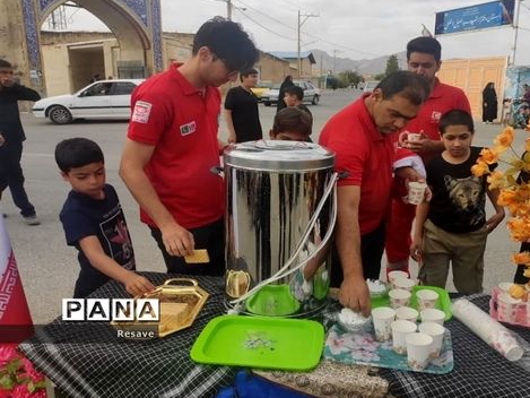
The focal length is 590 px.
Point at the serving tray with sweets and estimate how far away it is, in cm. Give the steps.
Location: (173, 305)
Edge pixels: (116, 328), (203, 290)
Apparent size = √((203 − 116)² + (328 − 290)²) = 95 px
Actual size ≈ 29.3 cm
Depth = focal length × actual size ÷ apparent size = 590 × 29.3 ÷ 95 = 182.0 cm
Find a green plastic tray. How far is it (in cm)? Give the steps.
Location: (260, 343)
Edge pixels: (194, 343), (323, 344)
Apparent size = √((323 − 194)² + (344 − 343)²) = 129 px
Actual size ≈ 35.3 cm
Depth = focal length × actual size ÷ apparent size = 590 × 35.3 ÷ 129 = 161.4 cm
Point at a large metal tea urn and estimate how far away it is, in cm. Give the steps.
Location: (279, 226)
Edge pixels: (277, 314), (281, 143)
Apparent size = √((281 − 277)² + (314 − 143)²) = 171 px
Actual size ≈ 48.1 cm
Depth = focal length × actual size ÷ apparent size = 590 × 48.1 ÷ 171 = 166.0 cm
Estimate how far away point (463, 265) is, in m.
2.67
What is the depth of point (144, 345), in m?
1.62
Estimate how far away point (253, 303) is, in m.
1.71
